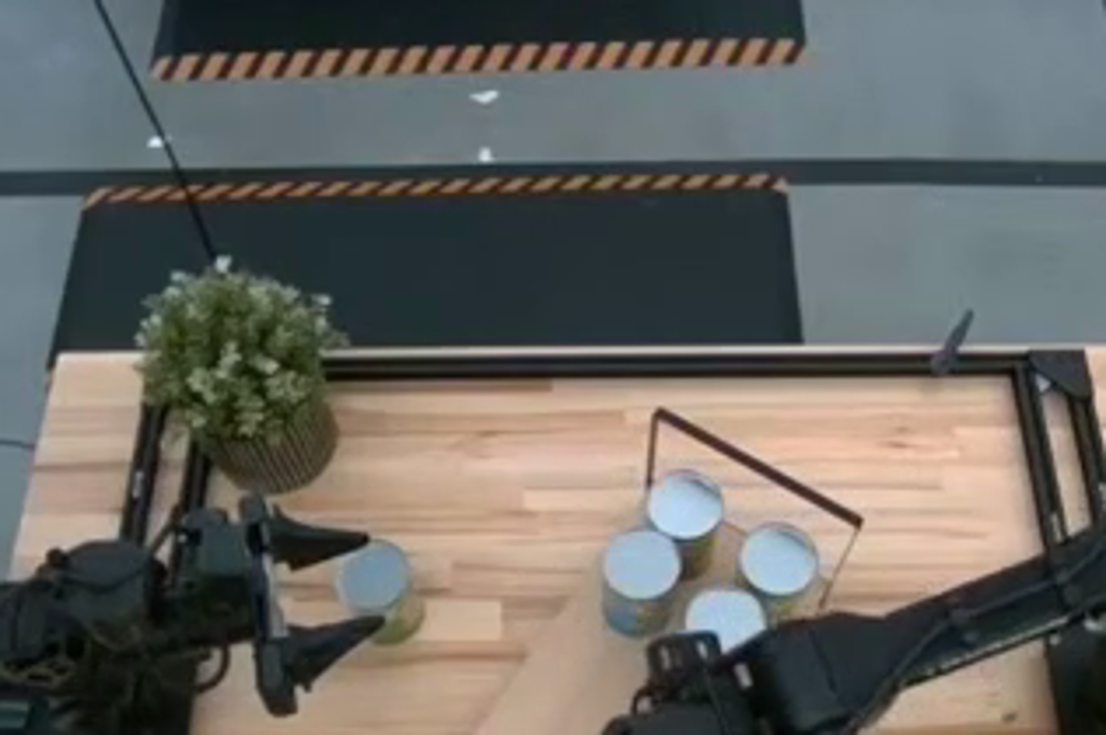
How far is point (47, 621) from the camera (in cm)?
82.4
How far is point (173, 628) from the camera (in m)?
0.832
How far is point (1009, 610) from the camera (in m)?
0.637
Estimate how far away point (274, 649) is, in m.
0.809
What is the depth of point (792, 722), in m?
0.634
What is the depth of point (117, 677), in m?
0.916
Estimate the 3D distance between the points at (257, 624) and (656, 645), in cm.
30.4
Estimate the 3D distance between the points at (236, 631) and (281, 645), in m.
0.057
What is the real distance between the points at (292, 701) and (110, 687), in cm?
19.5
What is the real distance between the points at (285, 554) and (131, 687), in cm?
17.4
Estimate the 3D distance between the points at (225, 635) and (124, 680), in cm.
14.1
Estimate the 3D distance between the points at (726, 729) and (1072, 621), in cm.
20.9
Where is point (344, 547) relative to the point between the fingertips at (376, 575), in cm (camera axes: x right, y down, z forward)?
-3.1, -2.2, 2.5
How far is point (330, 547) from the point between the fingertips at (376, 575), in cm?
5.2
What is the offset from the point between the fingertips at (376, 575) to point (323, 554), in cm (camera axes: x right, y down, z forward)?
-4.9, -1.6, 2.9
